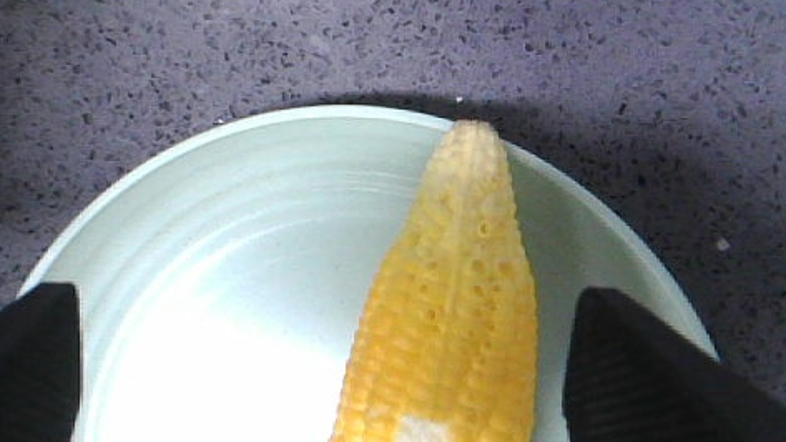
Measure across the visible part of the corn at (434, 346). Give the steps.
Real size ≈ 3.7 cm
Endpoints: (355, 339), (535, 357)
Size in pixels = √((535 − 355)² + (357 − 339)²) = 181 px
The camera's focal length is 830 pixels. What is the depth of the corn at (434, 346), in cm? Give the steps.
Distance = focal length × real size / size in pixels = 830 × 3.7 / 181 = 17.0 cm
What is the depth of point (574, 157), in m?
0.222
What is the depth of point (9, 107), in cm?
24.2
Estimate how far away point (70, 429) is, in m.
0.109
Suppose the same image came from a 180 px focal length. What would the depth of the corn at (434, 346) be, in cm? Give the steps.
Distance = focal length × real size / size in pixels = 180 × 3.7 / 181 = 3.7 cm
